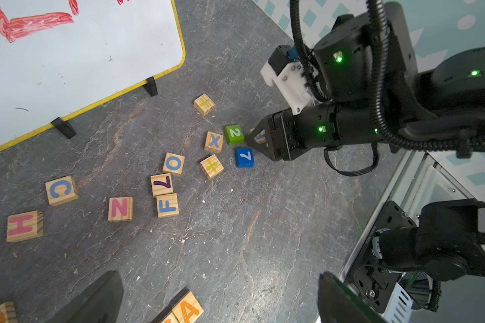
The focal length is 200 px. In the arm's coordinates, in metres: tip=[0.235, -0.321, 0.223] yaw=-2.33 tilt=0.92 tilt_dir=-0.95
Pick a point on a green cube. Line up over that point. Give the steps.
Green cube: at (234, 135)
Going straight down, the gripper lands at: (181, 274)
Offset right in the image ≈ 0.081 m
Offset up in the image ≈ 0.216 m
Image right, in the arm's axes = (cos(yaw), sin(yaw)) = (cos(-2.33), sin(-2.33)) = (-0.688, -0.725)
Image up, in the arm's axes = (-sin(yaw), cos(yaw)) = (0.725, -0.688)
Move = offset right * image right + offset up * image up = 0.081 * (-0.688, -0.725) + 0.216 * (0.725, -0.688) = (0.101, -0.207) m
Goal = tip + move = (0.235, -0.321) + (0.101, -0.207) = (0.336, -0.528) m
Distance to move = sqrt(0.101^2 + (-0.207)^2) = 0.230 m
Lined up before moving (within 0.02 m)? 0.230 >= 0.02, so no
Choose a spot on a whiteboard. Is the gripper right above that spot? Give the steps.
Whiteboard: at (27, 78)
Going straight down, the gripper lands at: (181, 274)
Offset right in the image ≈ -0.214 m
Offset up in the image ≈ 0.214 m
Image right, in the arm's axes = (cos(yaw), sin(yaw)) = (cos(-2.33), sin(-2.33)) = (-0.688, -0.725)
Image up, in the arm's axes = (-sin(yaw), cos(yaw)) = (0.725, -0.688)
Move = offset right * image right + offset up * image up = -0.214 * (-0.688, -0.725) + 0.214 * (0.725, -0.688) = (0.302, 0.008) m
Goal = tip + move = (0.235, -0.321) + (0.302, 0.008) = (0.537, -0.313) m
Distance to move = sqrt(0.302^2 + 0.008^2) = 0.302 m
Lined up (within 0.02 m)? 0.302 >= 0.02, so no
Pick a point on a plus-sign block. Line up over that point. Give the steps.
Plus-sign block: at (212, 166)
Going straight down, the gripper lands at: (181, 274)
Offset right in the image ≈ 0.040 m
Offset up in the image ≈ 0.152 m
Image right, in the arm's axes = (cos(yaw), sin(yaw)) = (cos(-2.33), sin(-2.33)) = (-0.688, -0.725)
Image up, in the arm's axes = (-sin(yaw), cos(yaw)) = (0.725, -0.688)
Move = offset right * image right + offset up * image up = 0.040 * (-0.688, -0.725) + 0.152 * (0.725, -0.688) = (0.083, -0.134) m
Goal = tip + move = (0.235, -0.321) + (0.083, -0.134) = (0.318, -0.455) m
Distance to move = sqrt(0.083^2 + (-0.134)^2) = 0.158 m
Lined up before moving (within 0.02 m)? 0.158 >= 0.02, so no
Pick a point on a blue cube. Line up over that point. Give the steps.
Blue cube: at (244, 154)
Going straight down, the gripper lands at: (181, 274)
Offset right in the image ≈ 0.098 m
Offset up in the image ≈ 0.181 m
Image right, in the arm's axes = (cos(yaw), sin(yaw)) = (cos(-2.33), sin(-2.33)) = (-0.688, -0.725)
Image up, in the arm's axes = (-sin(yaw), cos(yaw)) = (0.725, -0.688)
Move = offset right * image right + offset up * image up = 0.098 * (-0.688, -0.725) + 0.181 * (0.725, -0.688) = (0.064, -0.196) m
Goal = tip + move = (0.235, -0.321) + (0.064, -0.196) = (0.299, -0.517) m
Distance to move = sqrt(0.064^2 + (-0.196)^2) = 0.206 m
Lined up before moving (within 0.02 m)? 0.206 >= 0.02, so no
